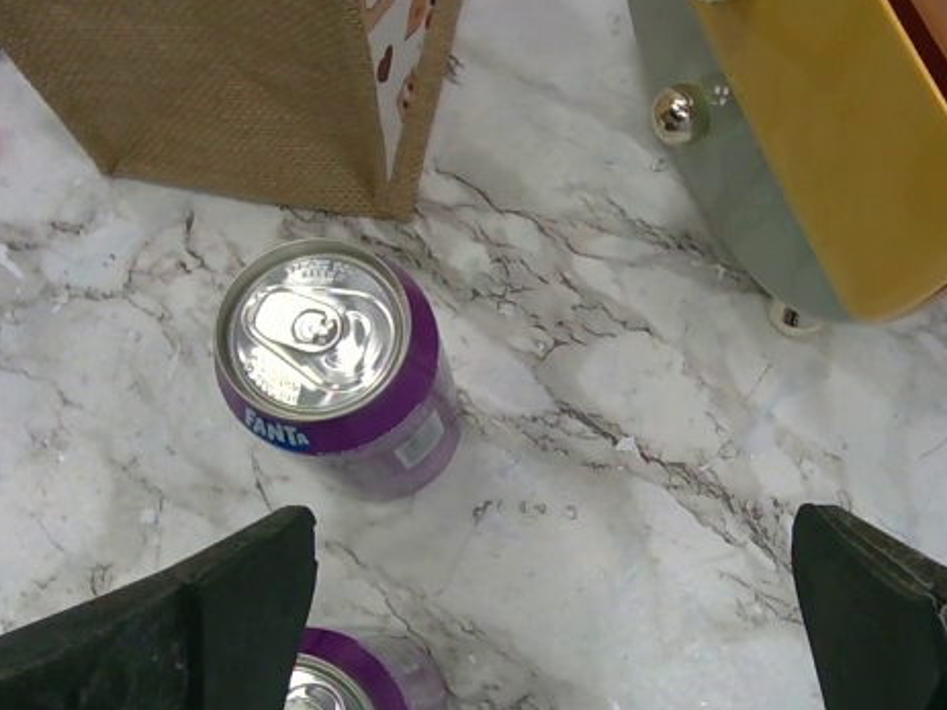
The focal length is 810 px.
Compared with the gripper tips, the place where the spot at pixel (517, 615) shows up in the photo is lower.
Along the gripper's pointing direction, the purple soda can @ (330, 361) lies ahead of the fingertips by 2.9 inches.
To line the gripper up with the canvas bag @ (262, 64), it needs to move 4.0 inches left.
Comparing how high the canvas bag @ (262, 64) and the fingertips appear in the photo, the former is higher.
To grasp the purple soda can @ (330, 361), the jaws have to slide left.
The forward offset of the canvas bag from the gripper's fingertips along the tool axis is 7.3 inches.
